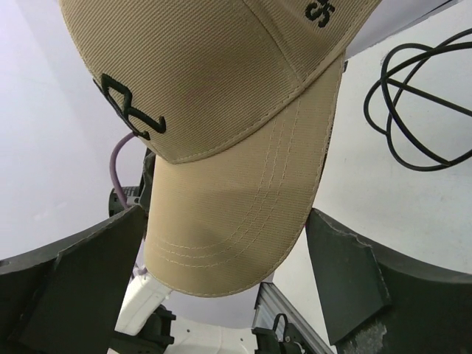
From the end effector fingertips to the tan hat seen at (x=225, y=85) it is 3 inches.
